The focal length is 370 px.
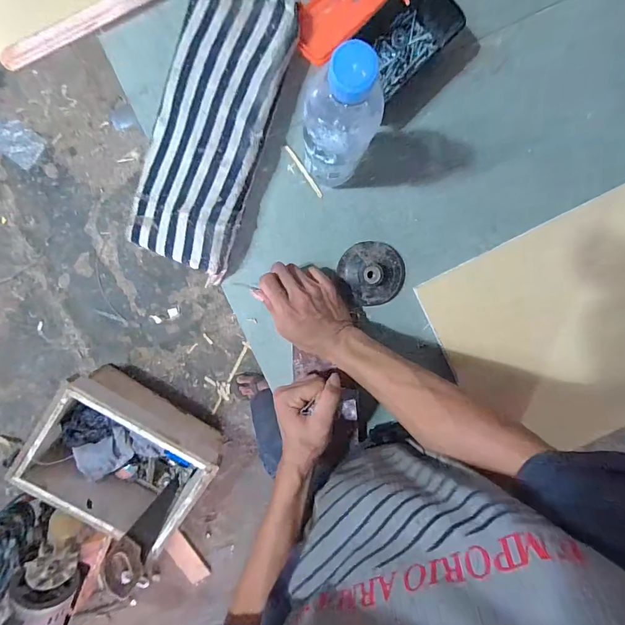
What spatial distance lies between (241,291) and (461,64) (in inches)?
15.75

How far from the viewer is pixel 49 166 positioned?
1.243 m

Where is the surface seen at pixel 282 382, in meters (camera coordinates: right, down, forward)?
(-0.041, 0.097, 0.514)

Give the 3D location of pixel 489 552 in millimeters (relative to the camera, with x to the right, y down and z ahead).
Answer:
(114, 156, 241)

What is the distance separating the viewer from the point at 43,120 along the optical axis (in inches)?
48.23

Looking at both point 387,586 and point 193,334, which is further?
point 193,334

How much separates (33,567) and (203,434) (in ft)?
1.829

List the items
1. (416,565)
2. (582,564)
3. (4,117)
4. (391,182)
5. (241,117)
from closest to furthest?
(582,564), (416,565), (241,117), (391,182), (4,117)

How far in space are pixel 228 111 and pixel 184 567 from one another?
1662mm

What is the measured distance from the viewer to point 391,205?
0.491 m

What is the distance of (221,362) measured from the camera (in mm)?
1366

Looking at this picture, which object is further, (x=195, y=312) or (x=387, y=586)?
(x=195, y=312)

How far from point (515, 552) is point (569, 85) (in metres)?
0.540

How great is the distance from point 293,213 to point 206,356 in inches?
38.79

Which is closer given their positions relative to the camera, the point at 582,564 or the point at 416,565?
the point at 582,564

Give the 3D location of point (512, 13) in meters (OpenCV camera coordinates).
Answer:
(0.247, -0.371, 0.462)

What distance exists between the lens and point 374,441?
18.19 inches

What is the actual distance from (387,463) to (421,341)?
7.50 inches

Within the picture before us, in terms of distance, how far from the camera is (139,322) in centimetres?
131.1

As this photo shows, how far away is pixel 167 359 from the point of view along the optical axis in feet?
4.447

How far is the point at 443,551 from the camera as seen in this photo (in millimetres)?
264

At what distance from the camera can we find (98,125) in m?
1.219

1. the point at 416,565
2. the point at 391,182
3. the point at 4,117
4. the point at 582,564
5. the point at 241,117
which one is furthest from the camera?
the point at 4,117
